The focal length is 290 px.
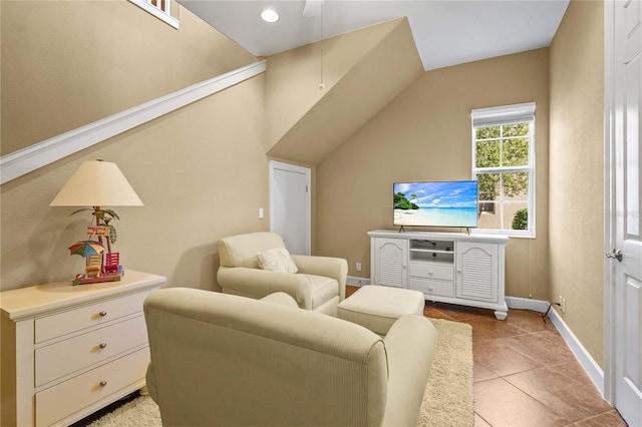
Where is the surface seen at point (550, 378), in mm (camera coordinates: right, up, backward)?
(1635, -1177, -2061)

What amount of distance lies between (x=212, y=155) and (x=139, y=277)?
1406 millimetres

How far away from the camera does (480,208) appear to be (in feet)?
12.2

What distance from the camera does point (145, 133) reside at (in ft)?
7.50

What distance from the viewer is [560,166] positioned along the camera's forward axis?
2832mm

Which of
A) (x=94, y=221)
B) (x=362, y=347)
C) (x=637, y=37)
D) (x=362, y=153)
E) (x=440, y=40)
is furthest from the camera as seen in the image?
(x=362, y=153)

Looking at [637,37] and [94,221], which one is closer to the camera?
[637,37]

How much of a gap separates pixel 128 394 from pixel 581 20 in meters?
4.23

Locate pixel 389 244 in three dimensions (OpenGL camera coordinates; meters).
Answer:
(0.87, -0.39, -3.64)

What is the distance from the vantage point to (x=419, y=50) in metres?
3.41

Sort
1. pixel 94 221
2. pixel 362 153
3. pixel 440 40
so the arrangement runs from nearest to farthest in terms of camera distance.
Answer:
pixel 94 221, pixel 440 40, pixel 362 153

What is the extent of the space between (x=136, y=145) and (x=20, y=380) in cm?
157

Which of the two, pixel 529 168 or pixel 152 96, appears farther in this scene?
pixel 529 168

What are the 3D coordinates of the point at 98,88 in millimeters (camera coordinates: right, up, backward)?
(-1611, 905, -2094)

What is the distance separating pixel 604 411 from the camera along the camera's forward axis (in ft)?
5.67

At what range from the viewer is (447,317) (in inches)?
125

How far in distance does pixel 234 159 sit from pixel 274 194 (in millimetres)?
756

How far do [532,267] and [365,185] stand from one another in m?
2.29

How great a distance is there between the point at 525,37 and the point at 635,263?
2.73 m

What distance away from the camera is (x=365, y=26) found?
9.78 feet

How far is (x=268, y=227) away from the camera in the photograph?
12.0 ft

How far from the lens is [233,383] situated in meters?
0.90

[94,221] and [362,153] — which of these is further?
[362,153]
